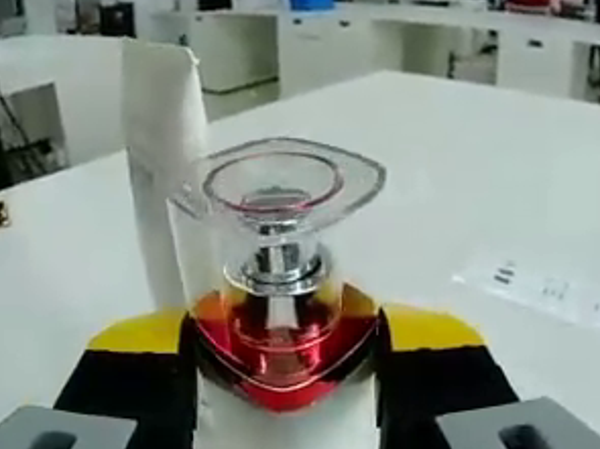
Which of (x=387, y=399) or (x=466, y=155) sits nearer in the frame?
(x=387, y=399)

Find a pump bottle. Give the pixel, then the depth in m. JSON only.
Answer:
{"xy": [277, 254], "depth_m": 0.086}

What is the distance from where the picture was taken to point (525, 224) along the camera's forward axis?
1.154 feet

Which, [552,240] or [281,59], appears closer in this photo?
[552,240]

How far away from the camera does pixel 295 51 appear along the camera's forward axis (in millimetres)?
2744

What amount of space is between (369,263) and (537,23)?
2.57 meters

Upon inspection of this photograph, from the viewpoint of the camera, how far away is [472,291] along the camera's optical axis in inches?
11.33

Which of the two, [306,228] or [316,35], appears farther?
[316,35]

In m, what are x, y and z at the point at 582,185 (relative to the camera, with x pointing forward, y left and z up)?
(0.400, -0.310, 0.024)

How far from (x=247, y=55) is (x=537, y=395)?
3.77 meters

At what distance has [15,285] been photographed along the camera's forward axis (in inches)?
11.54

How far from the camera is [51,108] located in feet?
5.72

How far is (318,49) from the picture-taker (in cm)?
261.9

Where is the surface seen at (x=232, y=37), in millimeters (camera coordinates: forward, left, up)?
(3402, 579, 1591)

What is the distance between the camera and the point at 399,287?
30.0 cm

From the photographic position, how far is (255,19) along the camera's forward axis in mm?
3421

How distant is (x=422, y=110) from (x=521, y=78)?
5.037 ft

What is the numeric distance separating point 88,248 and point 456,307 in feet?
0.97
